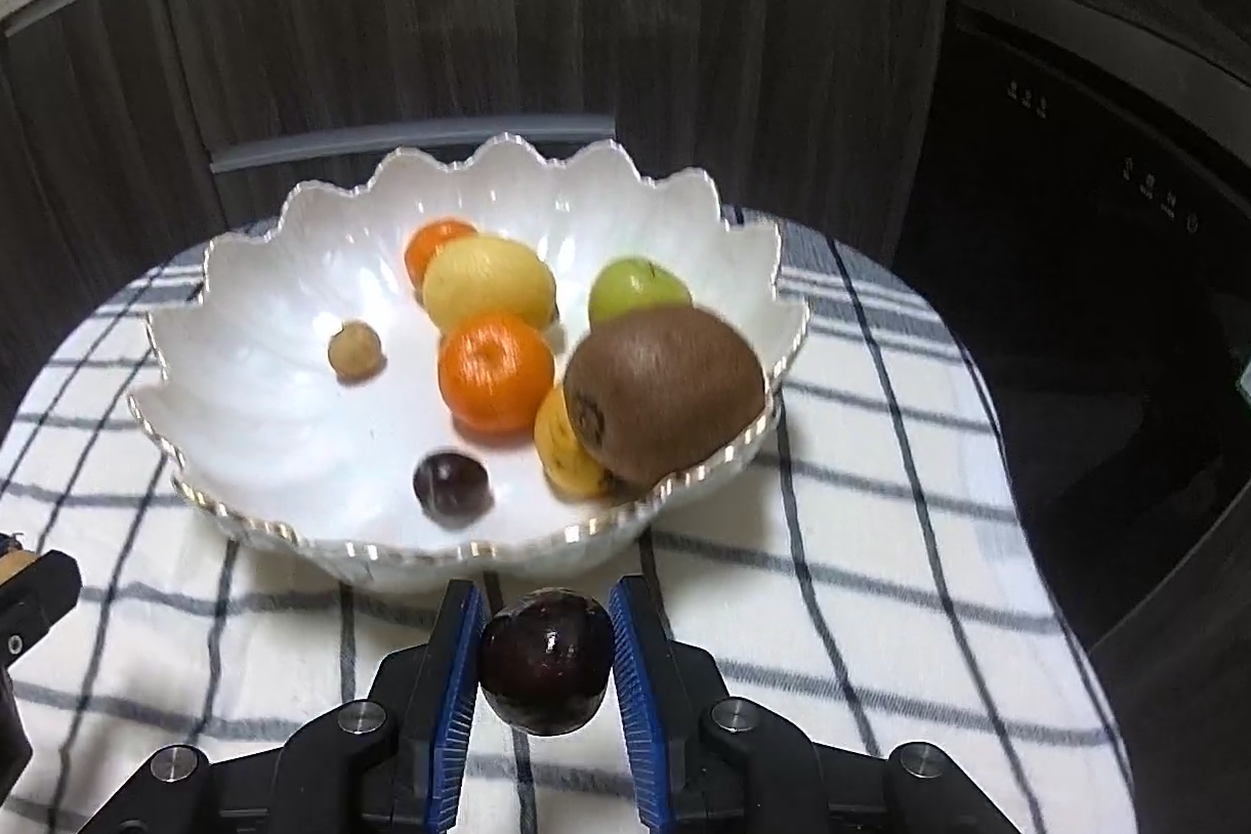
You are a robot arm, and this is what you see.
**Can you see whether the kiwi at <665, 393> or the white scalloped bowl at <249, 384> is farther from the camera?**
My answer is the white scalloped bowl.

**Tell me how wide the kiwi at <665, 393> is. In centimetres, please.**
6.1 centimetres or so.

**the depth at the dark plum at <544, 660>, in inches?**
Maybe 4.0 inches.

